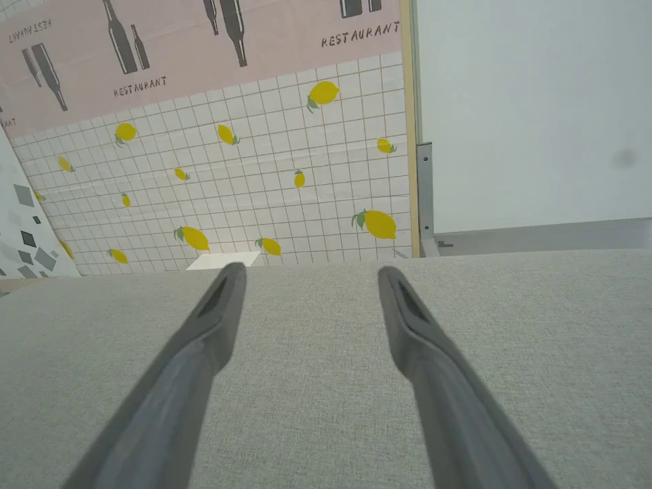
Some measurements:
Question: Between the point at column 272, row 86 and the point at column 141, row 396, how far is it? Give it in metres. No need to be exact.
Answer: Roughly 0.88 m.

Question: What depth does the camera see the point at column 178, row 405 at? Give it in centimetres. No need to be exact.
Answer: Roughly 6 cm.

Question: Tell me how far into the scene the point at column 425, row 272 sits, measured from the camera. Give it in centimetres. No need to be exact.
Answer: Roughly 40 cm.

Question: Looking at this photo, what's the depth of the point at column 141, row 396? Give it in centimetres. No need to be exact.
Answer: Roughly 6 cm.

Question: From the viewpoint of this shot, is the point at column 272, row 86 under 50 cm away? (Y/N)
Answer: N.

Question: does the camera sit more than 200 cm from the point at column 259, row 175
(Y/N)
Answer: N.

